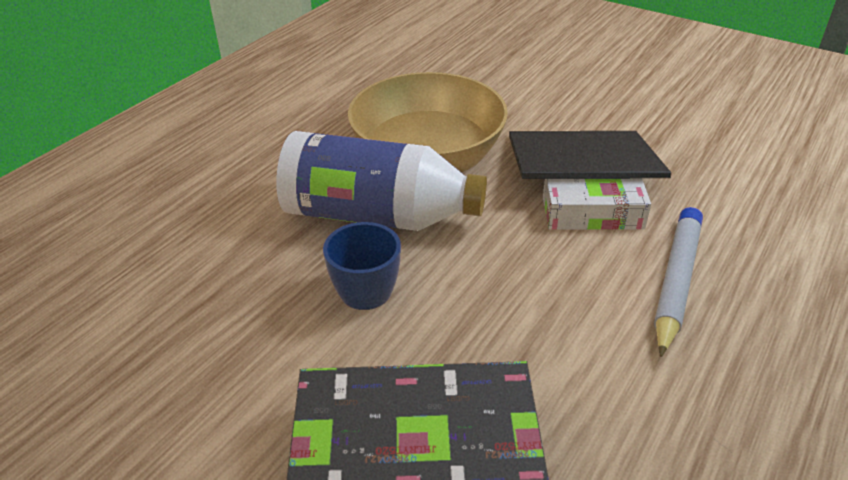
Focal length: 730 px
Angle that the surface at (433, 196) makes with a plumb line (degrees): 22
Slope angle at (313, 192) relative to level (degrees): 77
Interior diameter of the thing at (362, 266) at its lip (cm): 4.5
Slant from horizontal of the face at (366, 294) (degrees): 79
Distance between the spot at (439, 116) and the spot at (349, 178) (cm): 18.5
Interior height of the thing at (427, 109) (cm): 3.1
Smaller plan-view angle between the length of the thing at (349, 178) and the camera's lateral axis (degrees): 13
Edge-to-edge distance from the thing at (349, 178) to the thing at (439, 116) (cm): 0.9
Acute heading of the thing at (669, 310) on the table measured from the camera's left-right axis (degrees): 68
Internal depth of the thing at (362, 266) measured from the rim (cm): 3.5
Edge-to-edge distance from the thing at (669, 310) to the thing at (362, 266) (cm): 16.8
